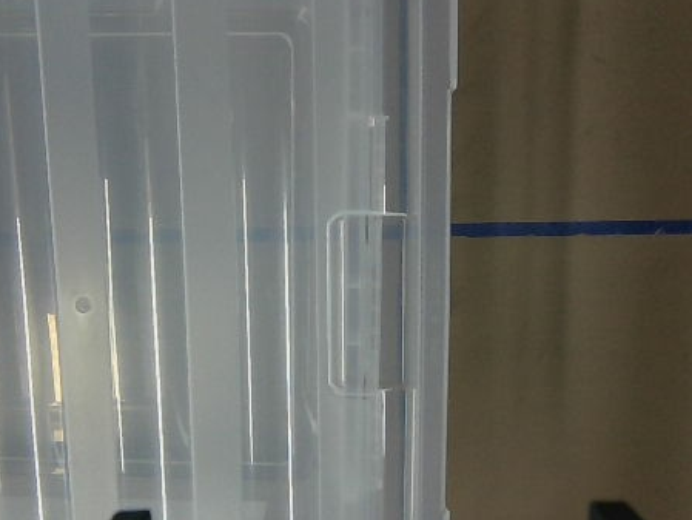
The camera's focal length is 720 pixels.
Operator: From this vantage point, how far off is the surface at (251,33)? In millimetres, please.
Robot: 321
Operator: Where along the depth axis is the surface at (538,207), counting from the camera? In millimetres, please.
Robot: 507
Operator: Give the depth of the surface at (629,81) relative to the camera. In millimetres, please.
Robot: 495
Operator: Find the depth of the surface at (198,235). In millimetres, please.
Robot: 335
Operator: Give me the range from the camera to the surface at (481,283). In millimetres, please.
Robot: 516
Operator: How far does the camera sit from the surface at (604,303)? In millimetres, please.
Robot: 519
Operator: what is distance of the surface at (512,97) to the camera
In millimetres, please.
Robot: 495
